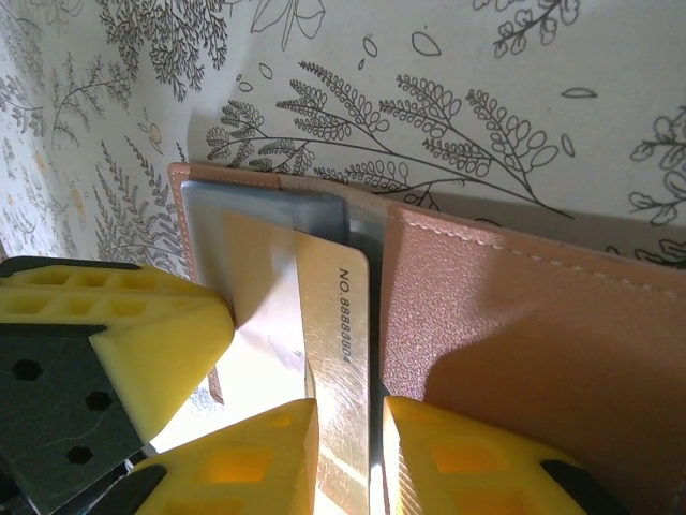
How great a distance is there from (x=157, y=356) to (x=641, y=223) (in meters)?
0.11

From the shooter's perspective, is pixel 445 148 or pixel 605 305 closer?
pixel 605 305

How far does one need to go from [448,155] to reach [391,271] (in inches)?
1.02

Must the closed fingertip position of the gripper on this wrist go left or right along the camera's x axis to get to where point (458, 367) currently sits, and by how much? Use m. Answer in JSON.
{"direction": "right", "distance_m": 0.021}

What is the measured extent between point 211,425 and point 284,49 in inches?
7.51

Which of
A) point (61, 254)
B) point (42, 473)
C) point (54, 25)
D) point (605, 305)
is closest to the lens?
point (605, 305)

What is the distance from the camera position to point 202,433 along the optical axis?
0.23m

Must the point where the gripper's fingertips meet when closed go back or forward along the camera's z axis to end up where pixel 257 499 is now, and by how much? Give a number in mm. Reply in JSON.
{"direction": "back", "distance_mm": 38}

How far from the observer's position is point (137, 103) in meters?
0.16

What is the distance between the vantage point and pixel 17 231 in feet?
1.32

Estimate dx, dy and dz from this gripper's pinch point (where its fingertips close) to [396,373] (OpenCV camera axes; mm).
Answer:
(10, -9, 0)

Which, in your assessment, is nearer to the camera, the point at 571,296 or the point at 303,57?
the point at 571,296

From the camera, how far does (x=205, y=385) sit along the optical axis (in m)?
0.21

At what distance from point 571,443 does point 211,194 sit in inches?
4.23

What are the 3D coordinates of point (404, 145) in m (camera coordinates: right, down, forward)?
(0.012, -0.024, 0.089)

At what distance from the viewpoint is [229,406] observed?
16.5 centimetres

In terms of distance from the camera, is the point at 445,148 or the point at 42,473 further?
the point at 42,473

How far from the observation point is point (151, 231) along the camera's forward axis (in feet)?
0.63

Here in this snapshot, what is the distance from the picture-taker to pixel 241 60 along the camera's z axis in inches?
4.49

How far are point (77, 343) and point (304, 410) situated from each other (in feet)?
0.20

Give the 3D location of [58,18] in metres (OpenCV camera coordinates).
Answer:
(-0.128, -0.106, 0.184)

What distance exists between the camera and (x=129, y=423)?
110 millimetres

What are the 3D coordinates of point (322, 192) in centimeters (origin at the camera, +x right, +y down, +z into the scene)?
(-0.6, -1.6, 10.7)

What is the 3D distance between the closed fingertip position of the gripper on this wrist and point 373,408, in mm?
12

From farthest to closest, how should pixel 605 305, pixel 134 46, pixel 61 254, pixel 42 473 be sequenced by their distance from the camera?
1. pixel 61 254
2. pixel 134 46
3. pixel 42 473
4. pixel 605 305

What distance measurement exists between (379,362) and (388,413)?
1.5cm

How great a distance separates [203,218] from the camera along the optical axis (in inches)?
5.17
